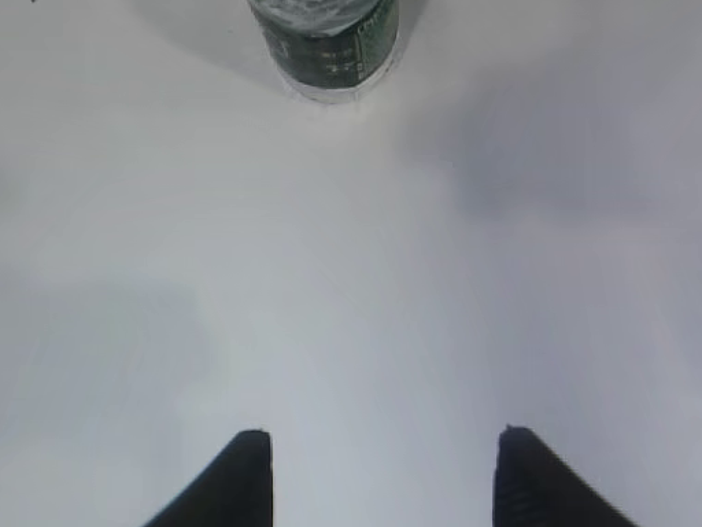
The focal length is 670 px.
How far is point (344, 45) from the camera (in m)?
0.259
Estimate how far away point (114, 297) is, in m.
0.326
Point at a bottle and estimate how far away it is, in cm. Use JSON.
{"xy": [329, 40], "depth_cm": 25.3}
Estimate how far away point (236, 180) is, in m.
0.326
